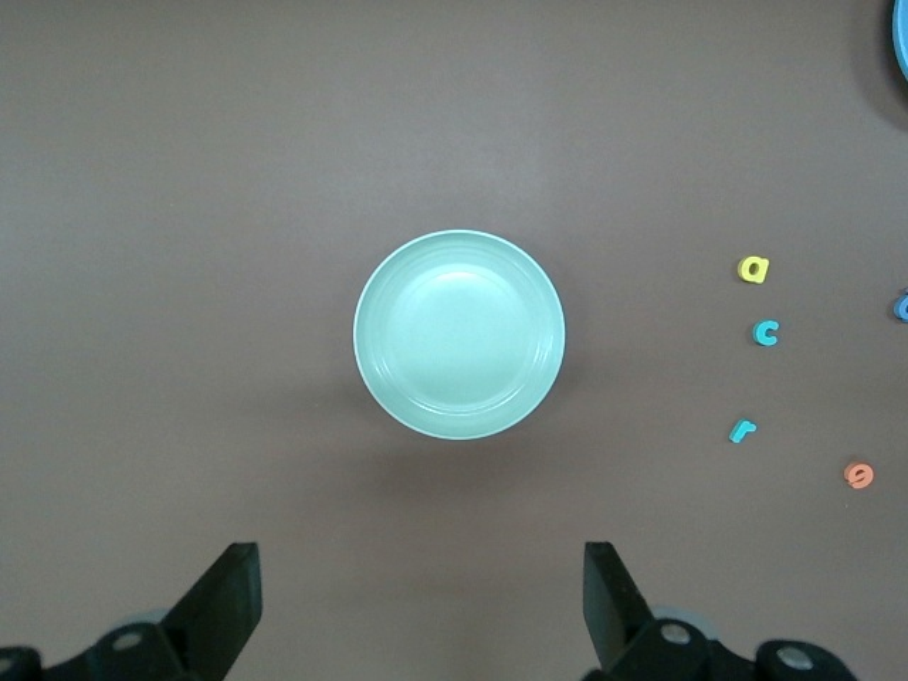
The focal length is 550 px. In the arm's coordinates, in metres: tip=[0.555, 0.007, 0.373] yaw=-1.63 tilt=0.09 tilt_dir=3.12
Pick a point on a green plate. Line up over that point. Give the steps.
Green plate: at (458, 325)
Spot straight below the gripper: (446, 344)
Gap right in the image ≈ 0.013 m
Gap up in the image ≈ 0.018 m
Image right, in the arm's axes = (cos(yaw), sin(yaw)) = (cos(-1.63), sin(-1.63)) = (-0.059, -0.998)
Image up, in the arm's axes = (-sin(yaw), cos(yaw)) = (0.998, -0.059)
Move = gap right × image right + gap up × image up = 0.013 × (-0.059, -0.998) + 0.018 × (0.998, -0.059) = (0.017, -0.014) m
Target = tip + move = (0.555, 0.007) + (0.017, -0.014) = (0.572, -0.007) m
Length of the move = √(0.017² + (-0.014)²) = 0.022 m
Already lined up (within 0.02 m)? 0.022 ≥ 0.02, so no
